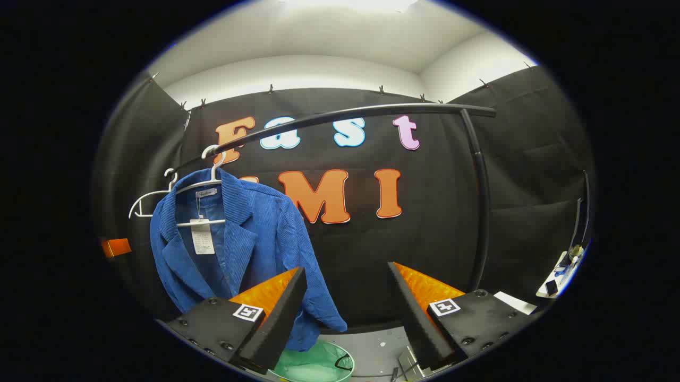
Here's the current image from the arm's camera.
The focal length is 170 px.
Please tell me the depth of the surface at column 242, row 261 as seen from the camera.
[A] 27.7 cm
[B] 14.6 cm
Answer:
[A]
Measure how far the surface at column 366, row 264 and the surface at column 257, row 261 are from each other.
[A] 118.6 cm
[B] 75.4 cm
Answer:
[B]
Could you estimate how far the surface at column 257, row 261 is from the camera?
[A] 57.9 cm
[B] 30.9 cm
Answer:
[B]
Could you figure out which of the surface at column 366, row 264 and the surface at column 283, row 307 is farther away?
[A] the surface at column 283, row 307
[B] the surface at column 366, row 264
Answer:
[B]
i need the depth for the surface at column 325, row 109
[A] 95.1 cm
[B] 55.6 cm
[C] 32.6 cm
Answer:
[A]
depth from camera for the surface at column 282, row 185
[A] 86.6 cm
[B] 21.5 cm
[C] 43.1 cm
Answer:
[A]
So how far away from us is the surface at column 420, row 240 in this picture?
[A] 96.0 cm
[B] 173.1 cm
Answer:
[A]
